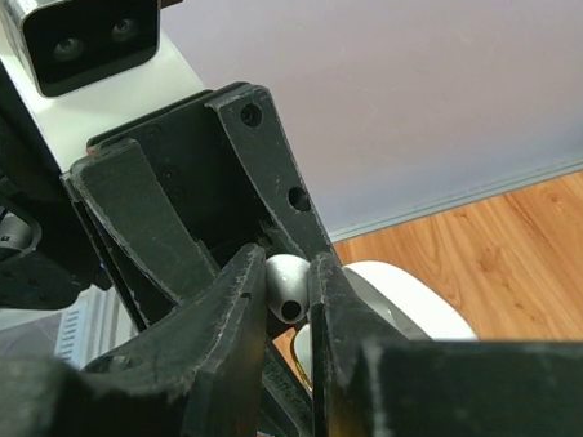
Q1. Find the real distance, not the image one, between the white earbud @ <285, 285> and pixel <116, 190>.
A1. Estimated: 6.0cm.

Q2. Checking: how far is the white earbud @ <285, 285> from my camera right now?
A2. It's roughly 15.1cm from the lens.

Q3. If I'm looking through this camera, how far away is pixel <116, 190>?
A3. Estimated at 16.8cm.

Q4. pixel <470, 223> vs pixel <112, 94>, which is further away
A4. Pixel <470, 223> is the more distant one.

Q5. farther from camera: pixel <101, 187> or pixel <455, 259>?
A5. The more distant is pixel <455, 259>.

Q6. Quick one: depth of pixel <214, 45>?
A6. 64.0cm.

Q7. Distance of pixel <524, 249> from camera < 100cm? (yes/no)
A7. yes

